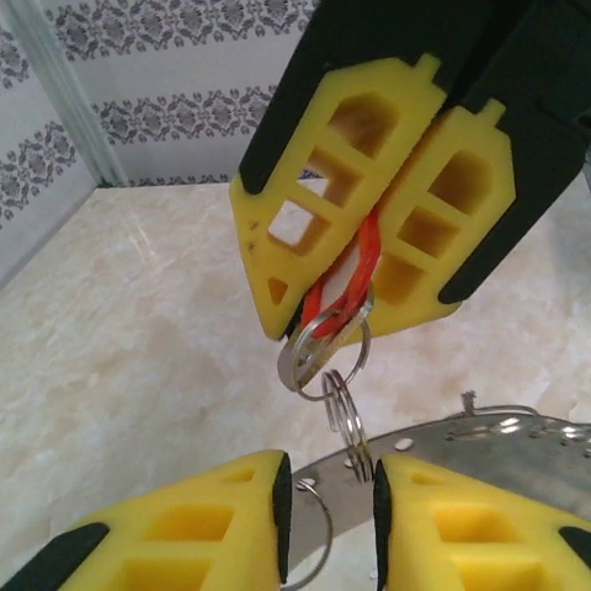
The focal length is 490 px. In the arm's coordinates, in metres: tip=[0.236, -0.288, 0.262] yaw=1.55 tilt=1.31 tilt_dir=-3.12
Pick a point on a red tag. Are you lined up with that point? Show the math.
Red tag: at (340, 286)
Going straight down, the gripper lands: below the image
Gap right in the image ≈ 0.005 m
Gap up in the image ≈ 0.024 m
Image right, in the arm's axes = (cos(yaw), sin(yaw)) = (cos(1.55), sin(1.55)) = (0.021, 1.000)
Image up, in the arm's axes = (-sin(yaw), cos(yaw)) = (-1.000, 0.021)
Move = gap right · image right + gap up · image up = 0.005 · (0.021, 1.000) + 0.024 · (-1.000, 0.021) = (-0.024, 0.006) m
Target = tip + move = (0.236, -0.288) + (-0.024, 0.006) = (0.212, -0.282) m
Distance to move = √((-0.024)² + 0.006²) = 0.025 m
Lined up (within 0.02 m)? 0.025 ≥ 0.02, so no
